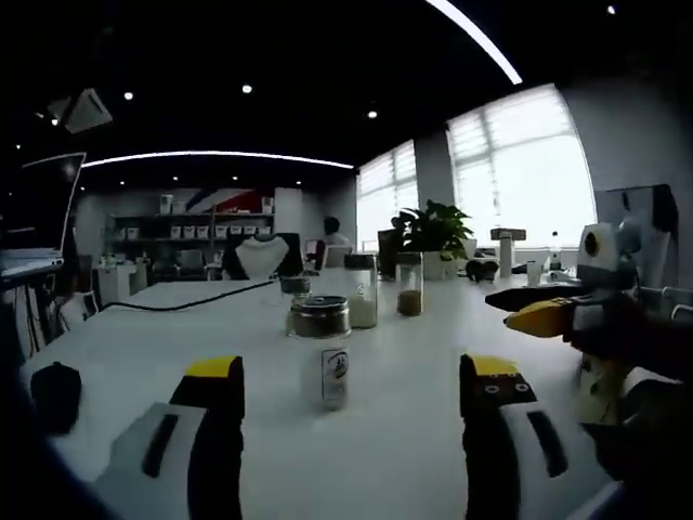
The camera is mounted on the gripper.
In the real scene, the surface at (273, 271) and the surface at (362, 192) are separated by 3.59m, point to point.
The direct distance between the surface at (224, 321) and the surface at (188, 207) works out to 5.23m.
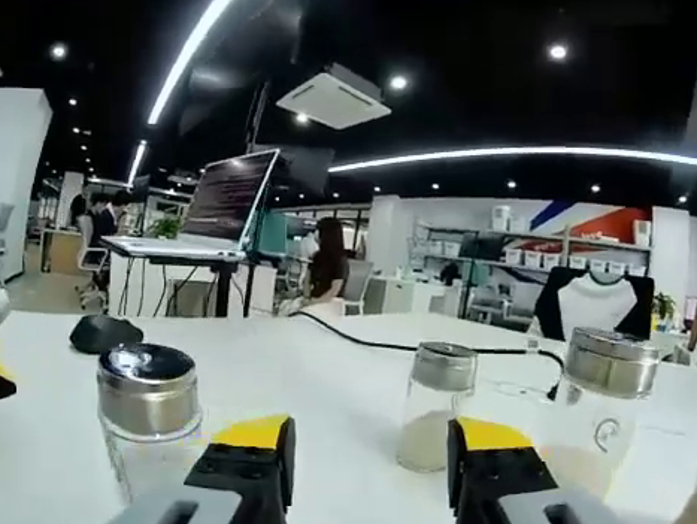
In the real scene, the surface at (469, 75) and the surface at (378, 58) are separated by 0.94m, point to point.
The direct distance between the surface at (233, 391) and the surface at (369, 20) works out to 2.95m.
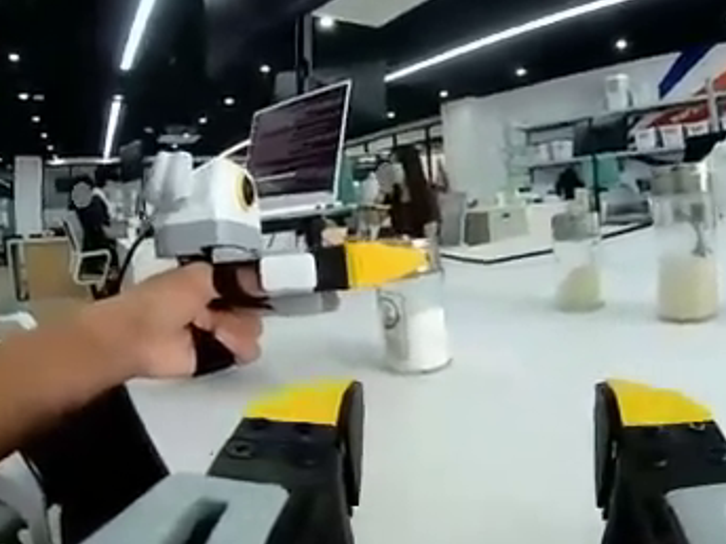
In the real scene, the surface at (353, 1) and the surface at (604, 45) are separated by 3.45m, point to point.
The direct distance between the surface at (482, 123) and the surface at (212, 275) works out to 6.01m.
